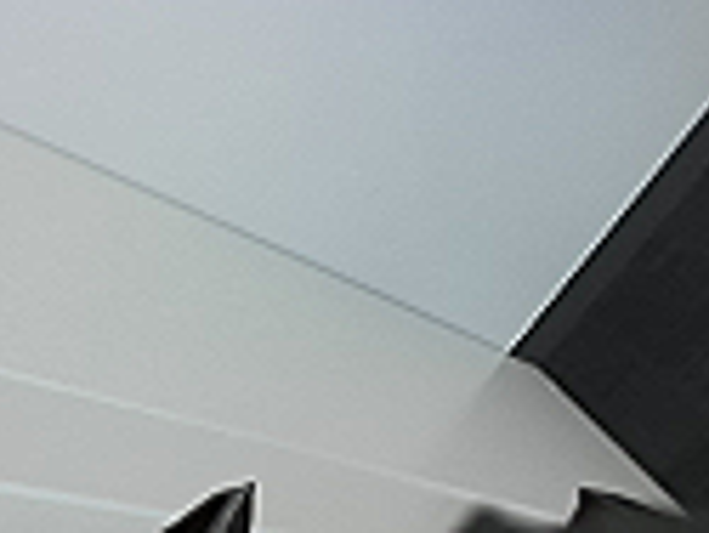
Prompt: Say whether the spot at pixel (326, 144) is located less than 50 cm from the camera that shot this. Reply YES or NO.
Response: NO.

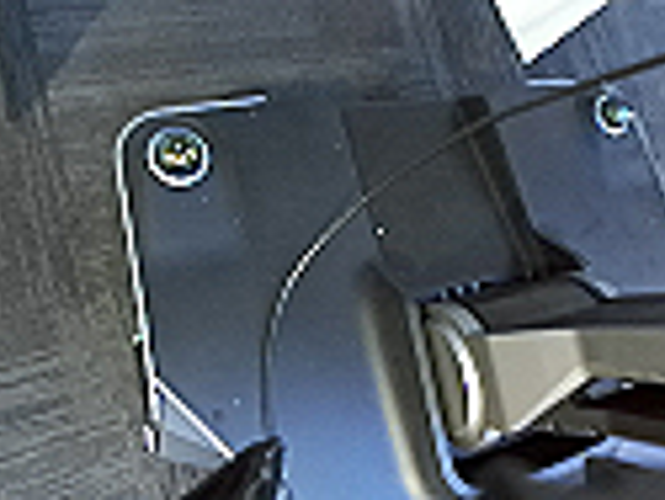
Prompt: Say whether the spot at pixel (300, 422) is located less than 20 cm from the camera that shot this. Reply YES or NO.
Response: NO.

